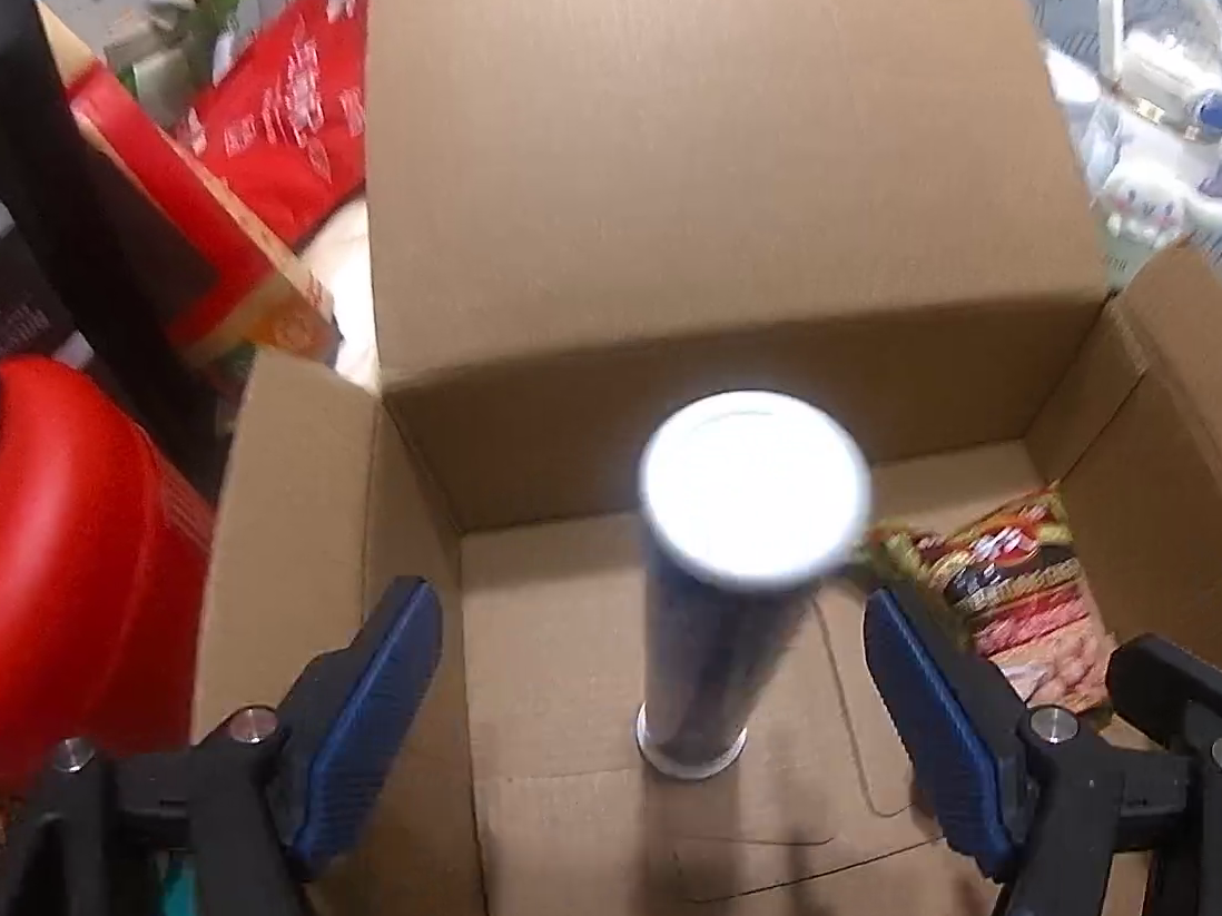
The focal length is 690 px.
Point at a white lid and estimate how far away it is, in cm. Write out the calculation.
Pixel: (757, 491)
Opposite edges: (639, 490), (869, 490)
Size in pixels = 869 - 639 = 230 px
Physical size ~ 2.8 cm
Depth = focal length * physical size / size in pixels = 690 * 2.8 / 230 = 8.4 cm
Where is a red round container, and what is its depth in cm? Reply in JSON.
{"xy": [95, 571], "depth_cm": 9.3}
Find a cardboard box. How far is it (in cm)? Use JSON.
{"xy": [713, 109], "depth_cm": 18.0}
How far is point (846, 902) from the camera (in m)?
0.160
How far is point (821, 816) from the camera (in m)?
0.177
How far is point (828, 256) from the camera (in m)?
0.183
